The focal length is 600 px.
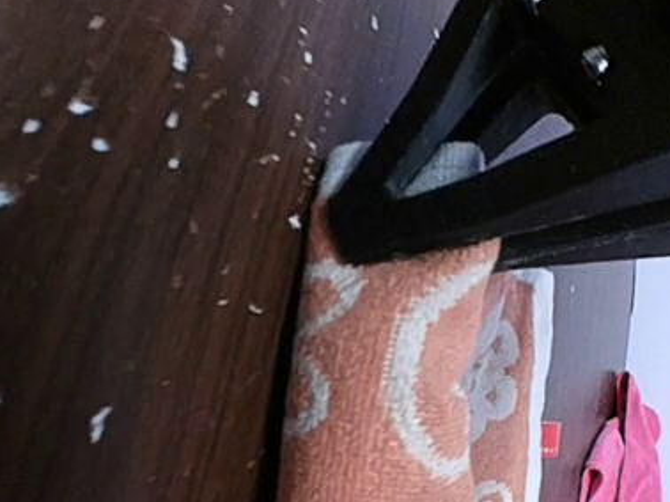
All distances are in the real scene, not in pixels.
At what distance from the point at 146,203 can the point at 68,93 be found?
0.079 ft

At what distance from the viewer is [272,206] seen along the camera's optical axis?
13.0 cm

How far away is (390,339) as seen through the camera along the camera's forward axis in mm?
113

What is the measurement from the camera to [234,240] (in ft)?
0.394

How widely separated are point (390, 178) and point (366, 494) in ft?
0.204

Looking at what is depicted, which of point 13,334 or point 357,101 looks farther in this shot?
point 357,101

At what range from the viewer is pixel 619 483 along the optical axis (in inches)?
17.53

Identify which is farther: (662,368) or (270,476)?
(662,368)

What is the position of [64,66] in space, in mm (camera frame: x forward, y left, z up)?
(88, 43, 30)

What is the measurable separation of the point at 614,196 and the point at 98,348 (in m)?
0.090

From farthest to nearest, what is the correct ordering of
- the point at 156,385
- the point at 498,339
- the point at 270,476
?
the point at 498,339 > the point at 270,476 > the point at 156,385

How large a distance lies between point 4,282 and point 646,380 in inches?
24.48

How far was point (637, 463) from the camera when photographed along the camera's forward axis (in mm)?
458

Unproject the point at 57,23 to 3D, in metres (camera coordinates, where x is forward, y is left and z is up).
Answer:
(0.086, 0.045, 0.038)

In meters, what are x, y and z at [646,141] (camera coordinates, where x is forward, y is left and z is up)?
(0.086, -0.050, 0.018)

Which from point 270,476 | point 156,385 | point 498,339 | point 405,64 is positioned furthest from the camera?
point 498,339

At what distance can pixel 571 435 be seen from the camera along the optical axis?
372 millimetres

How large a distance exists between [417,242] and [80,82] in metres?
0.067

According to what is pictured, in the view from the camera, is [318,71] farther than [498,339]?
No

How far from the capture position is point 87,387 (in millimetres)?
91

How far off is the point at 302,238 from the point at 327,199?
0.035 ft

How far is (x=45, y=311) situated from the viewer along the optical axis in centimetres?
8.6

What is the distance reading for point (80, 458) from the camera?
0.294 feet
